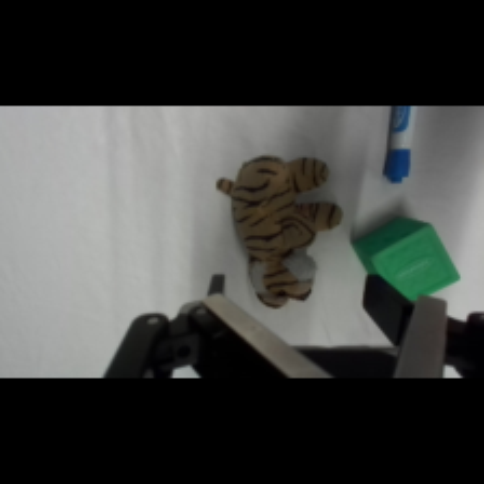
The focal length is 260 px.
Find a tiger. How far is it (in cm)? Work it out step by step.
Position in the image: (271, 225)
Edges: (264, 155), (311, 283)
Size in pixels = √((311 - 264)² + (283 - 155)²) = 136 px
True size ≈ 11.3 cm
Depth = focal length × true size / size in pixels = 260 × 11.3 / 136 = 21.6 cm
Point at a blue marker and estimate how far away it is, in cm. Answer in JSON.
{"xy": [396, 167], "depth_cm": 23.4}
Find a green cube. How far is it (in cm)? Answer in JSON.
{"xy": [409, 253], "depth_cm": 21.4}
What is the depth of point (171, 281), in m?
0.290
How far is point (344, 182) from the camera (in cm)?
25.3
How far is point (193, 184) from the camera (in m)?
0.265
